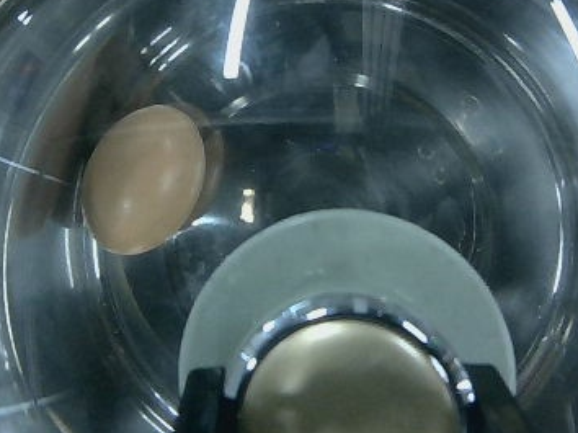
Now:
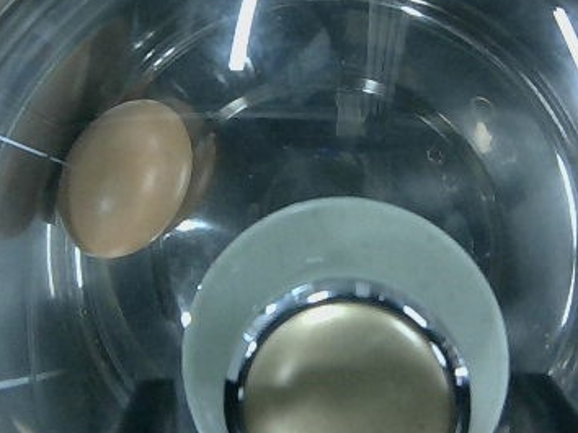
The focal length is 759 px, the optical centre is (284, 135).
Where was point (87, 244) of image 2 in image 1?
[106, 242]
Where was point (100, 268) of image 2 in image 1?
[117, 264]
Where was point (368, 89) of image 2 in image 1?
[365, 85]
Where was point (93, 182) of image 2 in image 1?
[108, 183]
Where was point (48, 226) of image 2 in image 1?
[68, 226]
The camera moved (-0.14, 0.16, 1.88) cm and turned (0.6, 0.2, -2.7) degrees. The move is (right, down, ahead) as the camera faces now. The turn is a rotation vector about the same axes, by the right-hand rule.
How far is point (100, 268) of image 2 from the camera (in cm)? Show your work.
Same point in image 1: (117, 264)
Lens distortion: small
Corrected for the turn = (117, 264) rotated by (-0.6, -0.2, 2.7) degrees = (108, 264)
Disparity in x = 108 - 100 = 8 px, too small to triangulate
Depth: about 27.6 cm
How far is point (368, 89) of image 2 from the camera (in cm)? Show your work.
Same point in image 1: (365, 85)
Lens distortion: small
Corrected for the turn = (365, 85) rotated by (-0.6, -0.2, 2.7) degrees = (364, 97)
Disparity in y = 97 - 89 = 8 px, too small to triangulate
Depth: about 28.3 cm
